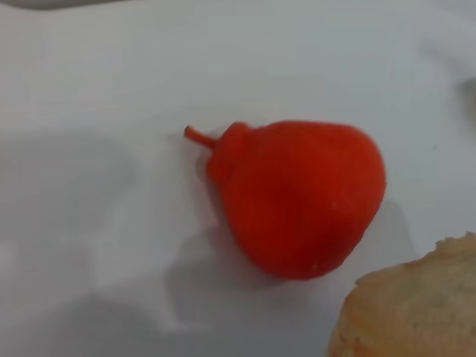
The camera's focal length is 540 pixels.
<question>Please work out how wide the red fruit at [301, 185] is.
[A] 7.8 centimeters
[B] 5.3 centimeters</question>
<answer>[A]</answer>
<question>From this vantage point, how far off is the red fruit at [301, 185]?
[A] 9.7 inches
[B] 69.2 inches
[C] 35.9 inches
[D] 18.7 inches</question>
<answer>[A]</answer>
